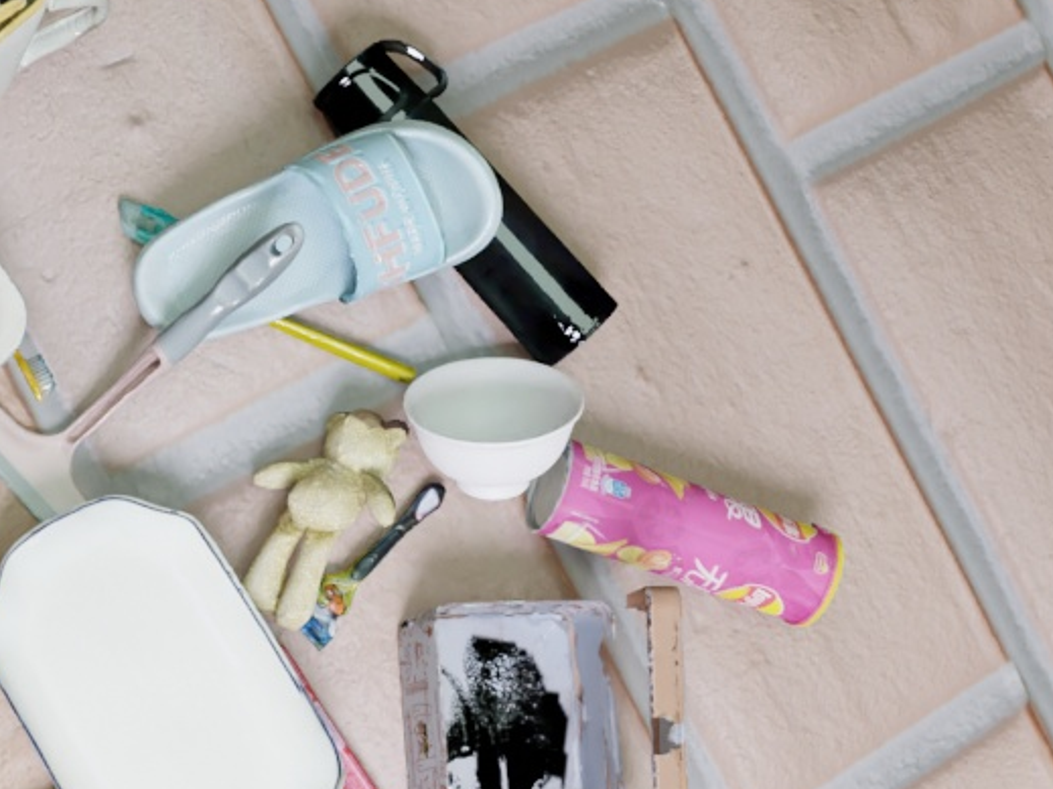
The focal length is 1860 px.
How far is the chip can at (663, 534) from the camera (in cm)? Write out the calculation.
Edges: (535, 484), (835, 592)
Real size parallel to the image plane ≈ 21.8 cm
Size in pixels = √((835 − 535)² + (592 − 484)²) = 319 px
Distance = focal length × real size / size in pixels = 1860 × 21.8 / 319 = 127.1 cm
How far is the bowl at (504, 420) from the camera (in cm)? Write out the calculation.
Edges: (402, 411), (584, 411)
Real size parallel to the image plane ≈ 12.1 cm
Size in pixels = 584 − 402 = 182 px
Distance = focal length × real size / size in pixels = 1860 × 12.1 / 182 = 123.7 cm
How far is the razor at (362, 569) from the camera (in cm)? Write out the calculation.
Edges: (436, 481), (306, 637)
Real size parallel to the image plane ≈ 13.4 cm
Size in pixels = √((436 − 306)² + (637 − 481)²) = 203 px
Distance = focal length × real size / size in pixels = 1860 × 13.4 / 203 = 122.8 cm
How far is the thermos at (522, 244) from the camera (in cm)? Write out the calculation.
Edges: (351, 58), (593, 335)
Real size parallel to the image plane ≈ 24.9 cm
Size in pixels = √((593 − 351)² + (335 − 58)²) = 368 px
Distance = focal length × real size / size in pixels = 1860 × 24.9 / 368 = 125.9 cm
